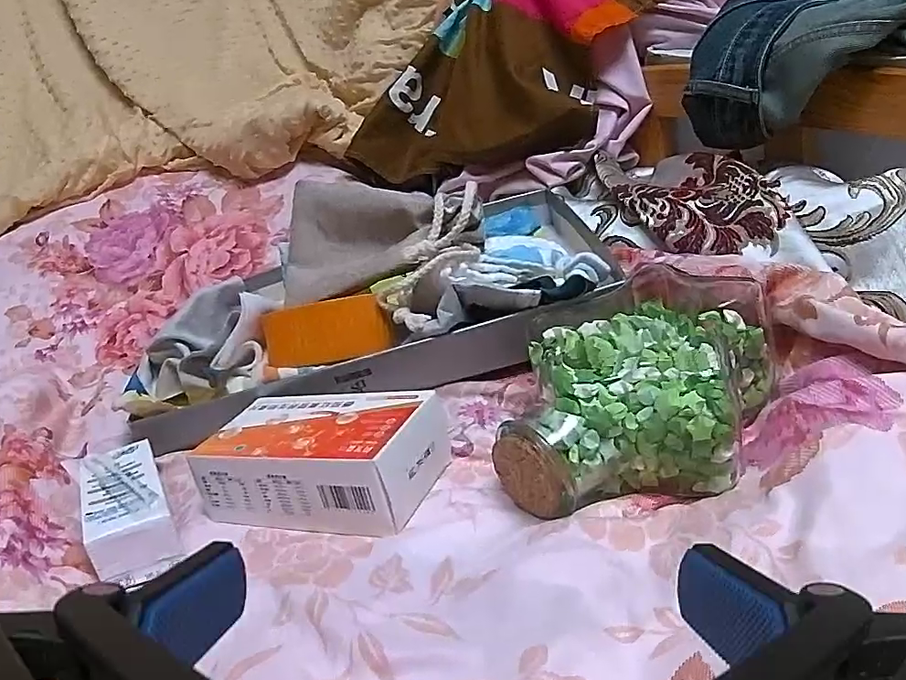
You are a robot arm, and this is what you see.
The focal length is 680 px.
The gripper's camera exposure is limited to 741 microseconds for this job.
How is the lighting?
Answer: The scene is lit fairly evenly and brightly enough to see the objects clearly.
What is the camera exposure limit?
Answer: 741 microseconds
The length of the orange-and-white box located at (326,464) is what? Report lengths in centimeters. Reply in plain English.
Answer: 14.8 centimetres.
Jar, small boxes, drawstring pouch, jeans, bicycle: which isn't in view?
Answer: Bicycle
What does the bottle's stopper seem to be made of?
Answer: The stopper looks like it is made of cork.
